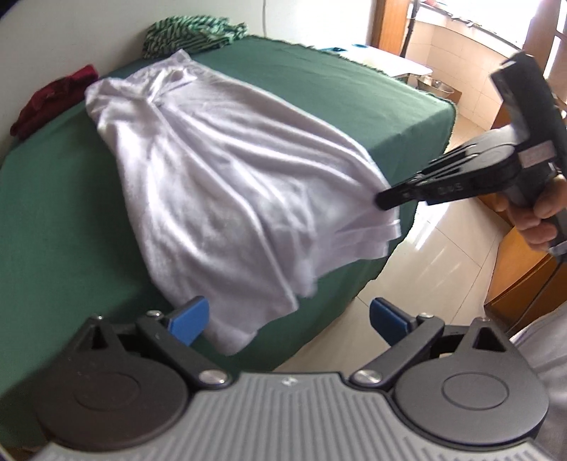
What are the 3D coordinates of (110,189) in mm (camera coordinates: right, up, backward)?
(-183, 47, -215)

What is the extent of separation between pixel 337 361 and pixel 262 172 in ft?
2.482

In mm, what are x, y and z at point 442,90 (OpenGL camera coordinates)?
(1161, 1131, -1546)

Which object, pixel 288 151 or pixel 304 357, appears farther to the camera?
pixel 304 357

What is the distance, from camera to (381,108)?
0.317 metres

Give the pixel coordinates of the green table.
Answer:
[63,212]

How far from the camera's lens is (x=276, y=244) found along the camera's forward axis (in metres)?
0.195

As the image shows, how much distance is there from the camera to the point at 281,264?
0.198m

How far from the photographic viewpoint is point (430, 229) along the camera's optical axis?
3.868ft

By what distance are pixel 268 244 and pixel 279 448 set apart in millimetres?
157

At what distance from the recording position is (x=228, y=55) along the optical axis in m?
0.478

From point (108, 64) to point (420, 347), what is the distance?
93.2 centimetres

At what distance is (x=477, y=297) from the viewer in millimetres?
963

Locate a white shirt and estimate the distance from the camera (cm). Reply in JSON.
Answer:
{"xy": [220, 184], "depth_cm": 20.0}

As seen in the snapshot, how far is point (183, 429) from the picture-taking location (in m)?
0.039

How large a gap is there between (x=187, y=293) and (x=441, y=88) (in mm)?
2338

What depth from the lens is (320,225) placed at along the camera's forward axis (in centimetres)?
21.6

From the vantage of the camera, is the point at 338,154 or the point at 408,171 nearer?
the point at 338,154
